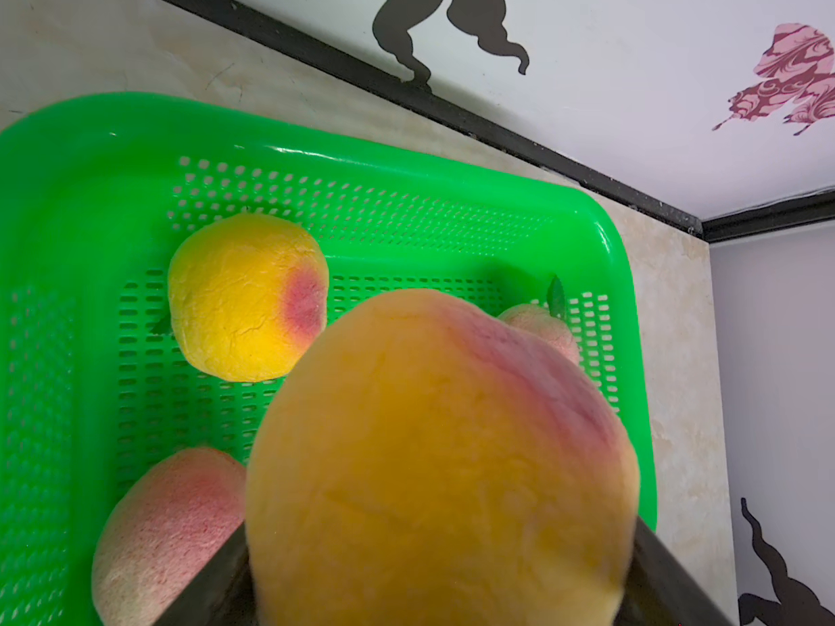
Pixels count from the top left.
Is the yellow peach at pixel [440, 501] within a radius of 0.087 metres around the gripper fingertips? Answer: yes
